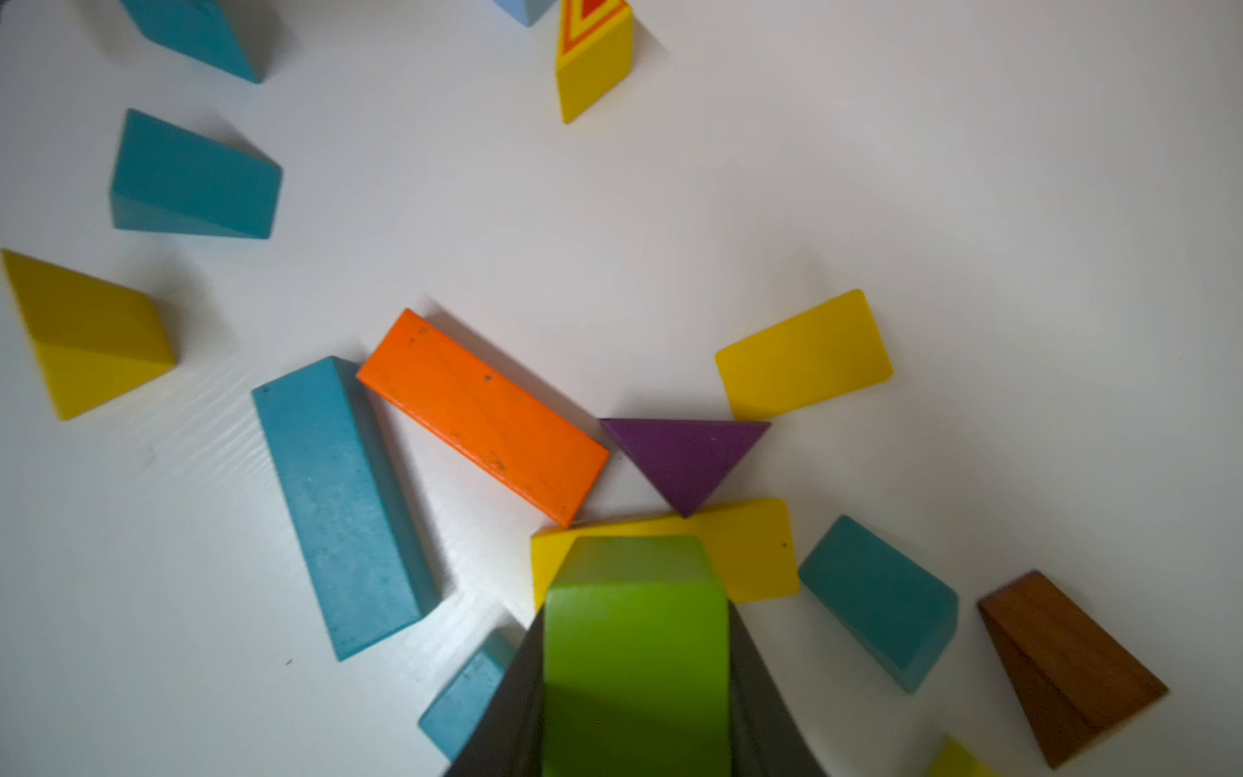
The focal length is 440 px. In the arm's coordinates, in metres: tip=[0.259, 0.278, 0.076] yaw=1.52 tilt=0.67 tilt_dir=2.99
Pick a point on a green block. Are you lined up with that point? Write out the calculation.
Green block: at (635, 646)
Spot straight below the gripper: (632, 629)
Offset right in the image ≈ -0.002 m
Offset up in the image ≈ 0.004 m
Image right, in the arm's axes = (cos(yaw), sin(yaw)) = (cos(1.52), sin(1.52)) = (0.051, 0.999)
Image up, in the arm's axes = (-sin(yaw), cos(yaw)) = (-0.999, 0.051)
Move = offset right × image right + offset up × image up = -0.002 × (0.051, 0.999) + 0.004 × (-0.999, 0.051) = (-0.004, -0.002) m
Target = tip + move = (0.259, 0.278) + (-0.004, -0.002) = (0.255, 0.276) m
Distance to move = √((-0.004)² + (-0.002)²) = 0.004 m
Lined up (within 0.02 m)? 0.004 < 0.02, so yes
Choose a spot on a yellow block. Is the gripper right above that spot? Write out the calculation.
Yellow block: at (746, 551)
Spot straight below the gripper: (632, 629)
Offset right in the image ≈ 0.046 m
Offset up in the image ≈ 0.006 m
Image right, in the arm's axes = (cos(yaw), sin(yaw)) = (cos(1.52), sin(1.52)) = (0.051, 0.999)
Image up, in the arm's axes = (-sin(yaw), cos(yaw)) = (-0.999, 0.051)
Move = offset right × image right + offset up × image up = 0.046 × (0.051, 0.999) + 0.006 × (-0.999, 0.051) = (-0.004, 0.046) m
Target = tip + move = (0.259, 0.278) + (-0.004, 0.046) = (0.255, 0.324) m
Distance to move = √((-0.004)² + 0.046²) = 0.046 m
Lined up (within 0.02 m)? 0.046 ≥ 0.02, so no
